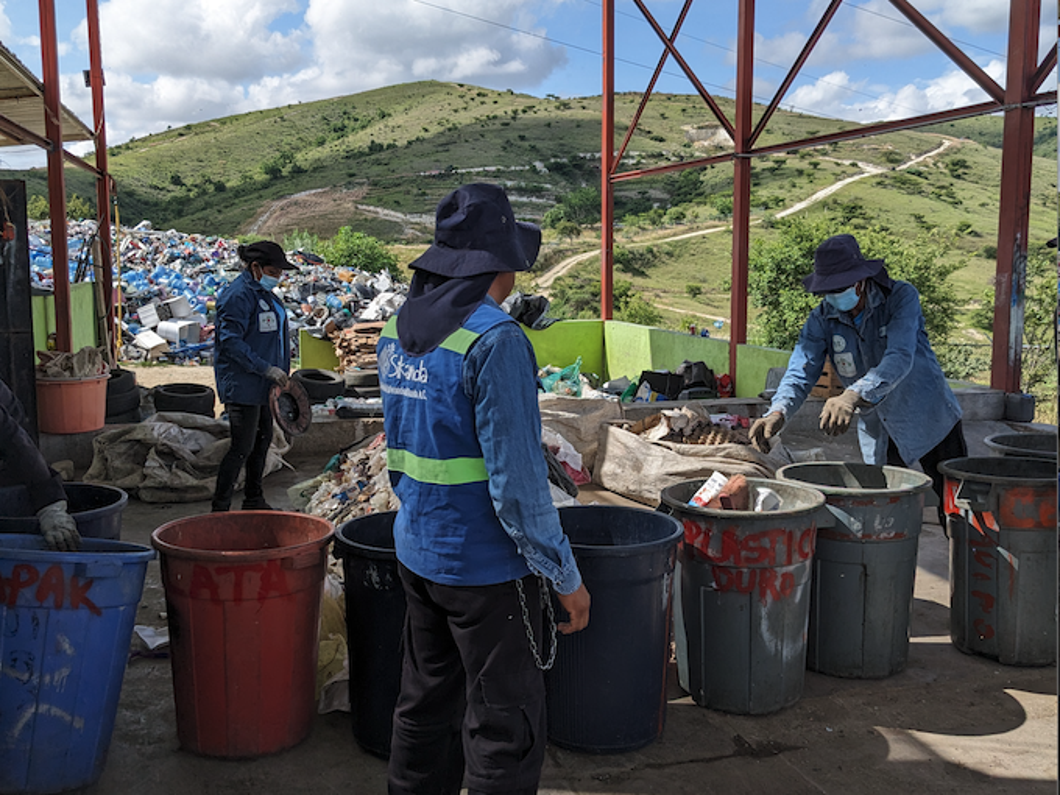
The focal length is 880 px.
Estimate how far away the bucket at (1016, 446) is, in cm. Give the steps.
Edge pixels: (984, 440), (1056, 447)
Actual size ≈ 38.2 cm
Apparent size = √((1056 - 984)² + (447 - 440)²) = 72 px
Distance from the camera = focal length × actual size / apparent size = 880 × 38.2 / 72 = 466.9 cm
